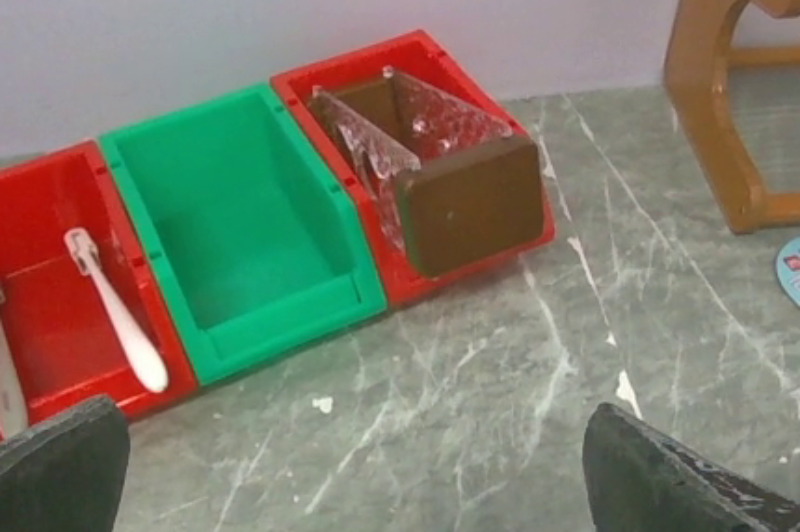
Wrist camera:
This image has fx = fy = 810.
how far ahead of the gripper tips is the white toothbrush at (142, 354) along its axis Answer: 179 millimetres along the approach axis.
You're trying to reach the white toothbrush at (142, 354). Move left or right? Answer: Left.
